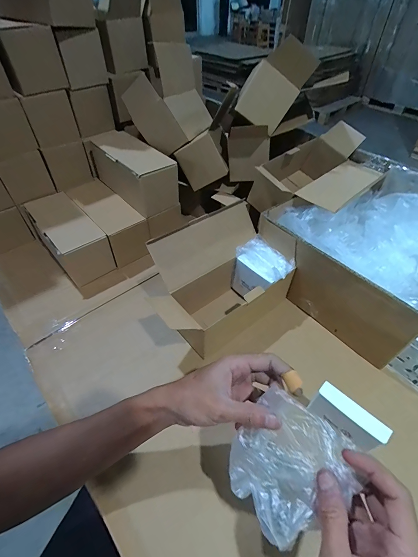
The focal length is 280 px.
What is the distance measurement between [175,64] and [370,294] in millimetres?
603

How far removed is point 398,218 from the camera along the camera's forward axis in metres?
0.50

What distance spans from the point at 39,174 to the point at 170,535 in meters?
0.76

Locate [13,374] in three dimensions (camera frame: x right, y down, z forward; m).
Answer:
(-0.856, 0.419, 1.208)

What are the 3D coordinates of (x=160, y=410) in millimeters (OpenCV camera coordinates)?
(-53, 143, 299)

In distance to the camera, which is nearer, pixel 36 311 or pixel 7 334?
pixel 36 311

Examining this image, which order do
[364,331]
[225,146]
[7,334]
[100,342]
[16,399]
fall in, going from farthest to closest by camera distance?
1. [7,334]
2. [16,399]
3. [225,146]
4. [100,342]
5. [364,331]

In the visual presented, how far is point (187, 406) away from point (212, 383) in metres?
0.03

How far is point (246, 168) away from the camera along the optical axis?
0.63 metres

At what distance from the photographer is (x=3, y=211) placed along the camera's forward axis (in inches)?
23.47

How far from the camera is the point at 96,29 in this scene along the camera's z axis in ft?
1.89

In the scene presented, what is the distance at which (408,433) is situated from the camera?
43.1cm

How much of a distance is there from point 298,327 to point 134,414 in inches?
13.58

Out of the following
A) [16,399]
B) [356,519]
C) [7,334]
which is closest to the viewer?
[356,519]

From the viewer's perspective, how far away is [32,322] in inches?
20.20

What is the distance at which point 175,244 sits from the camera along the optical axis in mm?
455

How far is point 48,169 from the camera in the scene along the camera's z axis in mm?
668

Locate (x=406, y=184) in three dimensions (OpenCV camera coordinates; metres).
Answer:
(0.406, -0.193, 0.569)

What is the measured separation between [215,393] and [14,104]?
0.64m

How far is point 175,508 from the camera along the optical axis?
343mm

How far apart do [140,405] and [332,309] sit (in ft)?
1.16

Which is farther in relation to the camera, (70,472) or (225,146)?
(225,146)
